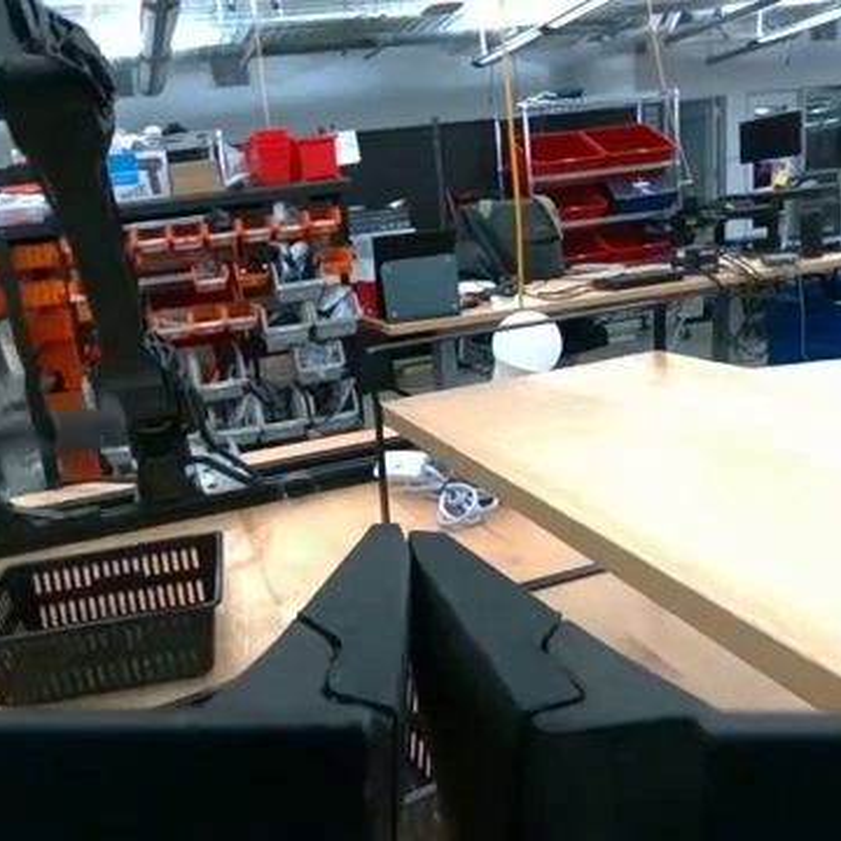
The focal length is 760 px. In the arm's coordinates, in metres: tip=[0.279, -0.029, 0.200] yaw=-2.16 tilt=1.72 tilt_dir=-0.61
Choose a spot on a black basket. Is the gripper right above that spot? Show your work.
Black basket: at (61, 643)
Going straight down, the gripper lands: below the picture
Error right in the picture ≈ -0.188 m
Error up in the picture ≈ 0.294 m
Picture right, in the arm's axes = (cos(yaw), sin(yaw)) = (cos(-2.16), sin(-2.16)) = (-0.556, -0.831)
Picture up, in the arm's axes = (-sin(yaw), cos(yaw)) = (0.831, -0.556)
Move = error right · picture right + error up · picture up = -0.188 · (-0.556, -0.831) + 0.294 · (0.831, -0.556) = (0.349, -0.007) m
Target = tip + move = (0.279, -0.029) + (0.349, -0.007) = (0.628, -0.036) m
Distance to move = √(0.349² + (-0.007)²) = 0.349 m
Lined up (within 0.02 m)? 0.349 ≥ 0.02, so no
